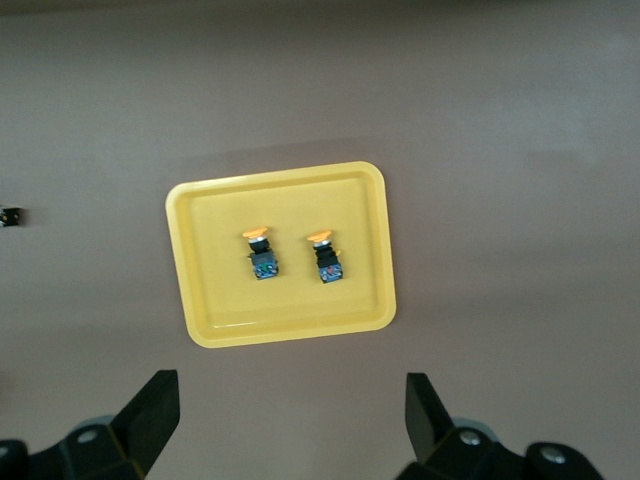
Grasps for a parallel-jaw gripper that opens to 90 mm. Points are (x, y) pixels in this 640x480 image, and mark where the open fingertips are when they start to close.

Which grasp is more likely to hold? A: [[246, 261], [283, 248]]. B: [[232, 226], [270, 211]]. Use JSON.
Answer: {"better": "A", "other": "misses"}

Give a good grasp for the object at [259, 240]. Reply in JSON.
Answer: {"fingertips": [[247, 258], [280, 247]]}

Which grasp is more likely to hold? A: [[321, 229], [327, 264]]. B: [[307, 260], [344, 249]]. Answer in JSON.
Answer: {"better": "B", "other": "finger_hits_object"}

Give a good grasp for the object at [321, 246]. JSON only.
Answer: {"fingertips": [[310, 260], [342, 251]]}

